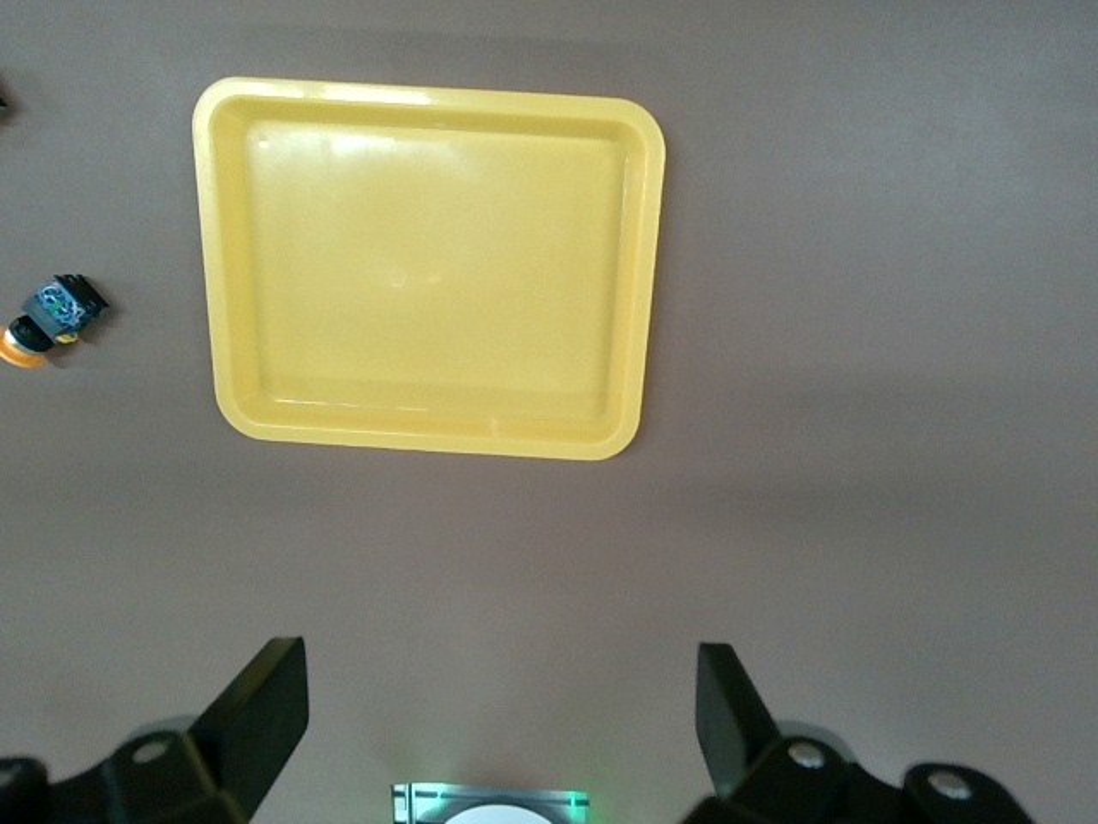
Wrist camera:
Q: Looking at the yellow tray, how wide is it, in centimetres? Just the number.
A: 32.9
Q: Estimate how far from the lens the yellow tray is. (Unit: centimetres) Just the number.
A: 51.1
